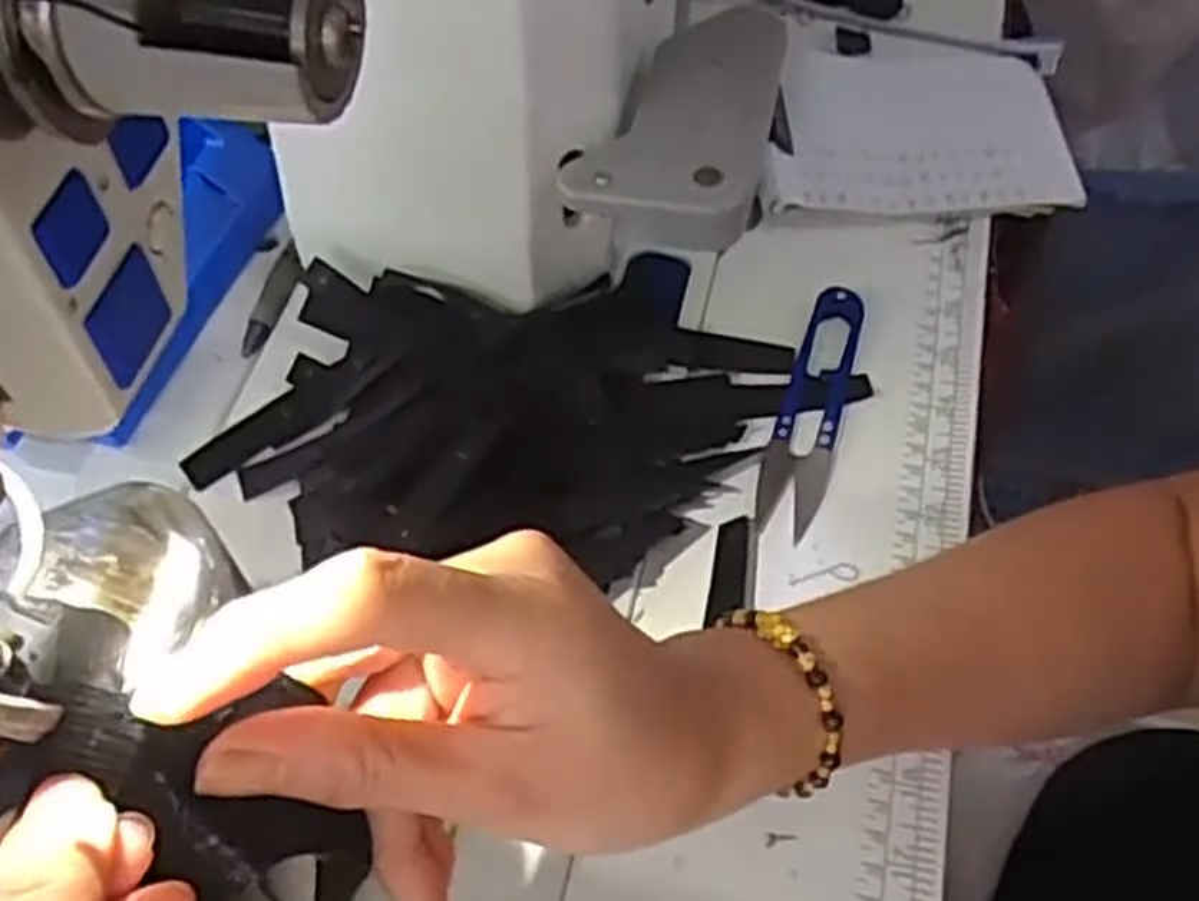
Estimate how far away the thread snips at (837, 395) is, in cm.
45.3
